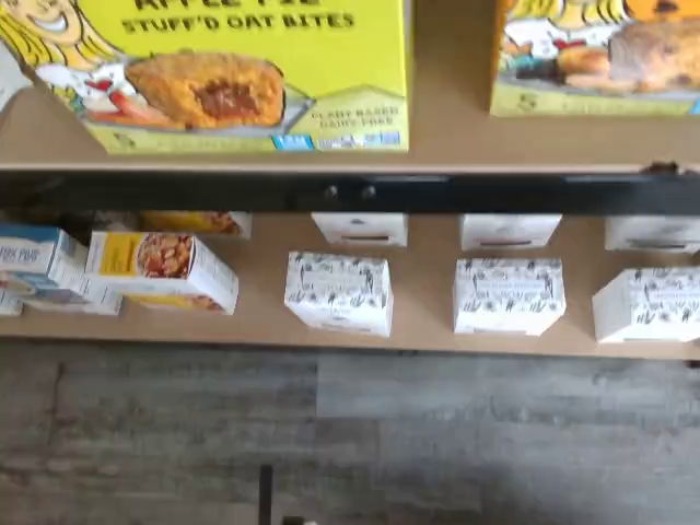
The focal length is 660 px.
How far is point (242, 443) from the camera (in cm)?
102.5
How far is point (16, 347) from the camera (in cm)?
110.7
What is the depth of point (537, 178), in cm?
32.9
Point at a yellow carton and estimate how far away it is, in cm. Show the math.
Position in the image: (159, 76)
Edges: (39, 76), (406, 76)
Size in pixels = 406 - 39 = 367 px
Real size: about 15.3 cm
Depth = focal length * real size / size in pixels = 660 * 15.3 / 367 = 27.5 cm
